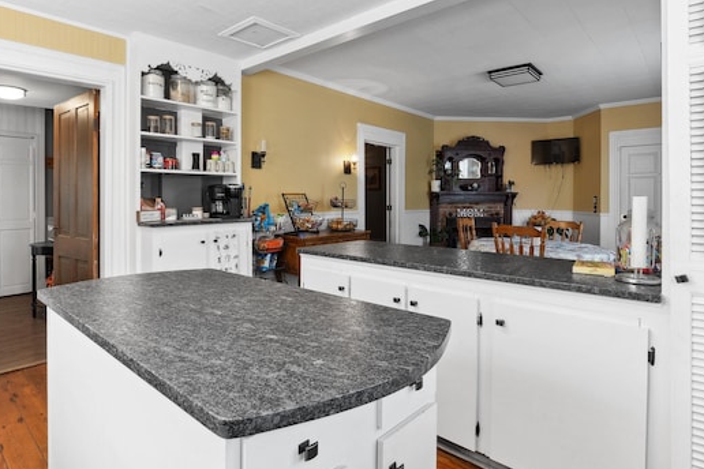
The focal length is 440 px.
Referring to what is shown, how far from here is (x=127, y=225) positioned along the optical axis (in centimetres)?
362

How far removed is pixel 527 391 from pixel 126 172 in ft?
11.0

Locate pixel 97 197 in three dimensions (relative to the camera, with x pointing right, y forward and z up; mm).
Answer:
(-2160, 3603, 320)

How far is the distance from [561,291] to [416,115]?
19.2ft

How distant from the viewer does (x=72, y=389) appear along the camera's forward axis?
1.37 m

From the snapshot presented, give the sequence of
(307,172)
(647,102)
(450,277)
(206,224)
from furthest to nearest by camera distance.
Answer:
(647,102) → (307,172) → (206,224) → (450,277)

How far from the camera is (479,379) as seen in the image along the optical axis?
82.0 inches

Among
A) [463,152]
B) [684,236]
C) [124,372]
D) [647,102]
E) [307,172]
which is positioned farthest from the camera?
[463,152]

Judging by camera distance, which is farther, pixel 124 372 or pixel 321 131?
pixel 321 131

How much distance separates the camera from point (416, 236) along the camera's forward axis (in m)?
7.49

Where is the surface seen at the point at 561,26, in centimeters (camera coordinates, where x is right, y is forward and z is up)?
(179, 376, 179)

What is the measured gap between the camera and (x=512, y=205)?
7.87 meters

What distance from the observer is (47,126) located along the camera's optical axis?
221 inches

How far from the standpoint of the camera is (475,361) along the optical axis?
82.1 inches

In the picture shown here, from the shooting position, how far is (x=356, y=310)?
136 cm

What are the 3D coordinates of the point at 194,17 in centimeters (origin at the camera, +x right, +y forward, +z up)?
(-123, 327, 169)

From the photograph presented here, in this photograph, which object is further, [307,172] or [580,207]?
[580,207]

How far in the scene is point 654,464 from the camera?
1.68 m

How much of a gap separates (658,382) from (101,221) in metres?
3.84

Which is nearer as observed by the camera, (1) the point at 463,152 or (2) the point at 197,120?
(2) the point at 197,120

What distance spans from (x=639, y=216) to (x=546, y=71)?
12.7 feet

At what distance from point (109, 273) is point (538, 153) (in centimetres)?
681

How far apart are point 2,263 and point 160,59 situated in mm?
3766
